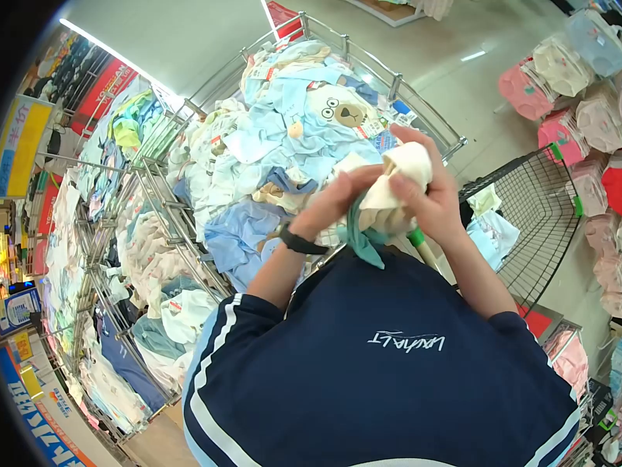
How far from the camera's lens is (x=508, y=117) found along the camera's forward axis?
1.224m

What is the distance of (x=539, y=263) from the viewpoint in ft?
2.050

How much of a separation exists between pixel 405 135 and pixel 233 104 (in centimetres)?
69.1

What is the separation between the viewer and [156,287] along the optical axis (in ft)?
2.222

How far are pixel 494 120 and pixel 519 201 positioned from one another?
95.0cm

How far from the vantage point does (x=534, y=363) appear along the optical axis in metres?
0.159

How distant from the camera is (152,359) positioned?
701mm

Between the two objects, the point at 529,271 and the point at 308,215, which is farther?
the point at 529,271

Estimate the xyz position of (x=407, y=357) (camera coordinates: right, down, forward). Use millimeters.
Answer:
(96, 127, 206)

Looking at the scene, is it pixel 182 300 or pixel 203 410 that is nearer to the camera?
pixel 203 410

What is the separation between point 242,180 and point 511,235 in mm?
1196

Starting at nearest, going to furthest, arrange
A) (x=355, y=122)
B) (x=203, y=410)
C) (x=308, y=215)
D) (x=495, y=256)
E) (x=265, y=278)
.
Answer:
(x=203, y=410) < (x=308, y=215) < (x=265, y=278) < (x=355, y=122) < (x=495, y=256)

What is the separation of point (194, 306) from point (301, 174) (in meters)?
0.512

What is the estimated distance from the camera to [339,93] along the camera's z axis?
0.624m

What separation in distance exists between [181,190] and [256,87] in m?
0.425

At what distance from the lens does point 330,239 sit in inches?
26.86

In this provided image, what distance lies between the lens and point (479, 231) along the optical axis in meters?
0.885

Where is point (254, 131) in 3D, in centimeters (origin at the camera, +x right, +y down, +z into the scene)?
(-18.0, -31.0, 67.3)

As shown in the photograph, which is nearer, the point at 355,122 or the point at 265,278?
the point at 265,278

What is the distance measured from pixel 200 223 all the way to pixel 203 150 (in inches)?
9.41

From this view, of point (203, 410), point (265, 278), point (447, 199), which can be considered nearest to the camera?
point (203, 410)

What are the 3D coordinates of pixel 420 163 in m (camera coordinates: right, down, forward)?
(0.110, -0.074, 0.220)

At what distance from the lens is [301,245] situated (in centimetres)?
36.9
